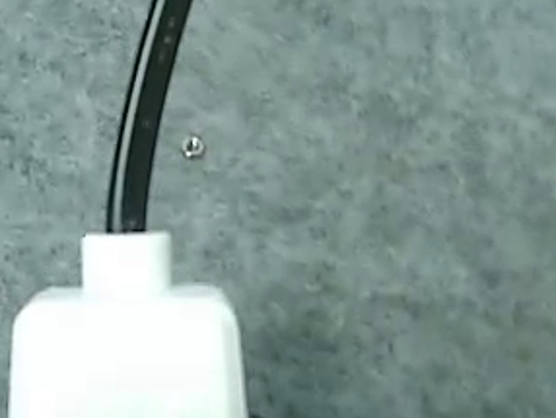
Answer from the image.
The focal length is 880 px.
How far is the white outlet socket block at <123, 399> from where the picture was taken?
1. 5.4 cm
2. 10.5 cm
2. 10.5 cm
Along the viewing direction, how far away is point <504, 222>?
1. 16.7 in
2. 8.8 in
2. 8.8 in
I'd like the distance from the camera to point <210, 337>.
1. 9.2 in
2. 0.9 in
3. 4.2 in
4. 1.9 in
3. 4.2 in
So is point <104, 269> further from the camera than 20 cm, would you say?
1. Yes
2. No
2. No
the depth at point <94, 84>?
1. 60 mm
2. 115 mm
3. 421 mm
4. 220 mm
4. 220 mm
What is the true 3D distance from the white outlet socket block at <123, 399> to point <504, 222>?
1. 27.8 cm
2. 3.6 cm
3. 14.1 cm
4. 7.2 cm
3. 14.1 cm
